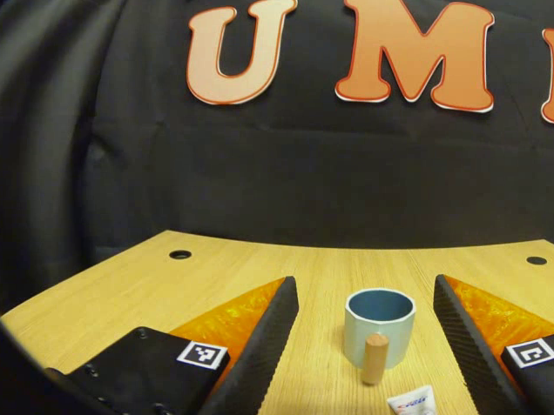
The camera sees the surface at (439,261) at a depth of 50 centimetres.
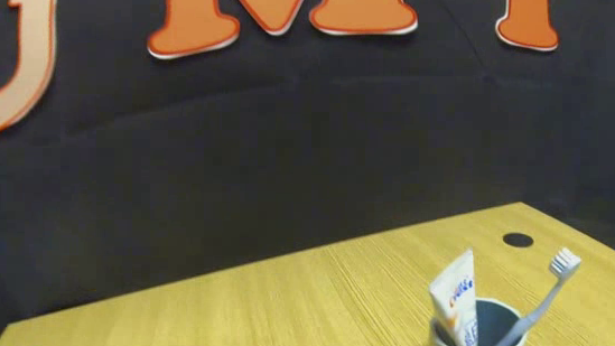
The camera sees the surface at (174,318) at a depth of 40 centimetres.
